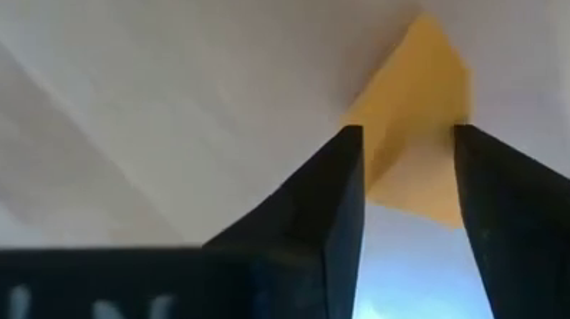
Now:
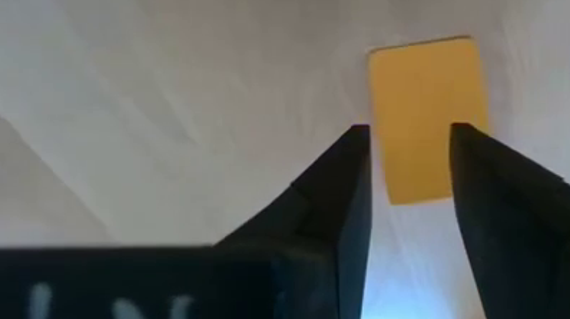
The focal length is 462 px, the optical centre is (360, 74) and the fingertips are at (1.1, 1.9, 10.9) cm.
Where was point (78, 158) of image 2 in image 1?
[131, 146]
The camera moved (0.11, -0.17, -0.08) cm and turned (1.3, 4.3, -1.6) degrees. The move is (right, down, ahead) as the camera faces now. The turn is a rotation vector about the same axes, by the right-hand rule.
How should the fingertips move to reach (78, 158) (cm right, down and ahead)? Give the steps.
In image 1: (131, 146)
Lens distortion: small
Without the rotation = (131, 146) rotated by (-1.3, -4.3, 1.6) degrees = (83, 153)
Disparity in x = 83 - 78 = 5 px, too small to triangulate
Depth by eye: about 13.6 cm
Right of the camera = (x - centre x) * depth / focal length = (78 - 360) * 13.6 / 462 = -8.3 cm
Down from the camera = (y - centre y) * depth / focal length = (158 - 74) * 13.6 / 462 = 2.5 cm
Offset = (right, down, depth) - fingertips = (-8.3, 2.5, 13.6) - (1.1, 1.9, 10.9) = (-9.4, 0.6, 2.7) cm
Is that point where the fingertips would close? no
